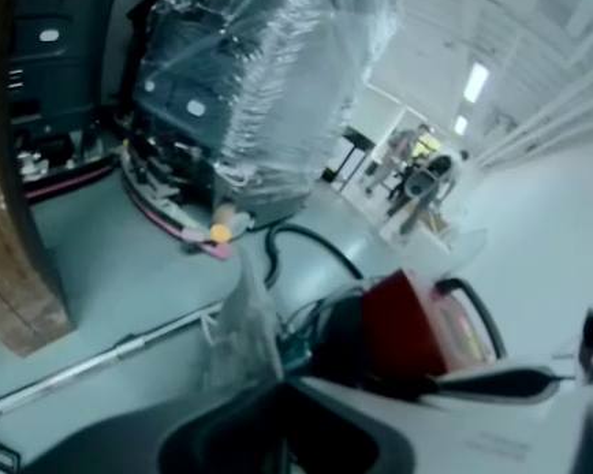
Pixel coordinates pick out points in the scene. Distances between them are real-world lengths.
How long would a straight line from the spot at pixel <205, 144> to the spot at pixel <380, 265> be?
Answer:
117.5 cm.
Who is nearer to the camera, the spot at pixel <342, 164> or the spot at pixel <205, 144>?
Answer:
The spot at pixel <205, 144>.
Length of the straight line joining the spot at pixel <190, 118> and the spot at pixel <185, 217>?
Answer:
28.2 cm.
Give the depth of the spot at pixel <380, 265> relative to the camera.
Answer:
128.3 cm.
